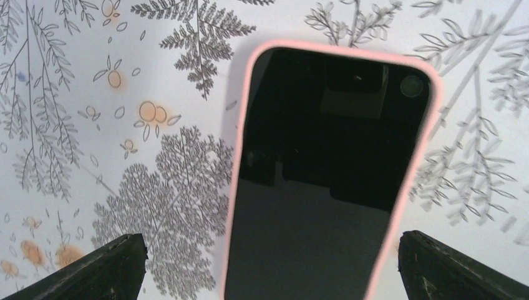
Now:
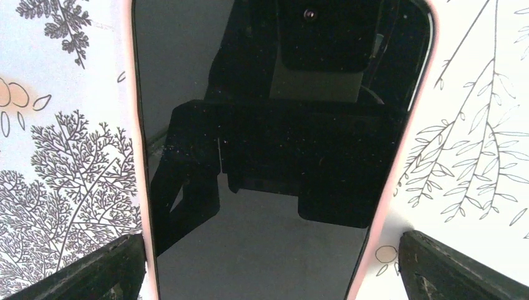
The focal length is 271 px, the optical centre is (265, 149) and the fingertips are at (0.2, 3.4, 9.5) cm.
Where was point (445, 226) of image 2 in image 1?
[451, 229]
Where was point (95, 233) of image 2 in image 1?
[186, 215]
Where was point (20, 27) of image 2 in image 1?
[173, 75]
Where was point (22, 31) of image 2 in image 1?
[174, 77]
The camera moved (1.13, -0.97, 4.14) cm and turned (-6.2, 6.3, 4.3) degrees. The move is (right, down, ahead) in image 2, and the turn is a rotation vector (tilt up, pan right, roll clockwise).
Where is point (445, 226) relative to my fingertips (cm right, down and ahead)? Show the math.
In image 1: (451, 229)
Lens distortion: small
With the camera's turn undone = (451, 229) rotated by (6.2, -6.3, -4.3) degrees = (411, 182)
Parallax in y = 182 - 226 = -44 px
Pixels from centre = 182 - 149 = 33 px
Depth = (focal length × move down - pixels from centre × move ahead) / parallax = (271 × (-0.97) - 33 × 4.14) / (-44) = (-262.87 - 136.62) / (-44) = -399.49 / (-44) = 9.1 cm
Right of the camera = (x - centre x) × depth / focal length = (445 - 265) × 9.1 / 271 = 6.0 cm
Down from the camera = (y - centre y) × depth / focal length = (226 - 149) × 9.1 / 271 = 2.6 cm
From the fingertips = (right, down, depth) - fingertips = (6.0, 2.6, 9.1) - (0.2, 3.4, 9.5) = (5.8, -0.8, -0.4) cm
Is that point where the fingertips would close? no
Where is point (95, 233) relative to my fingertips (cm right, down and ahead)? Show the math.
In image 1: (186, 215)
Lens distortion: small
With the camera's turn undone = (186, 215) rotated by (6.2, -6.3, -4.3) degrees = (159, 193)
Parallax in x = 159 - 95 = 64 px
Pixels from centre = 159 - 265 = -106 px
Depth = (focal length × move right - pixels from centre × move ahead) / parallax = (271 × 1.13 - (-106) × 4.14) / 64 = (306.23 - (-438.84)) / 64 = 745.07 / 64 = 11.6 cm
Right of the camera = (x - centre x) × depth / focal length = (95 - 265) × 11.6 / 271 = -7.3 cm
Down from the camera = (y - centre y) × depth / focal length = (233 - 149) × 11.6 / 271 = 3.6 cm
From the fingertips = (right, down, depth) - fingertips = (-7.3, 3.6, 11.6) - (0.2, 3.4, 9.5) = (-7.5, 0.2, 2.1) cm
Is that point where the fingertips would close? no
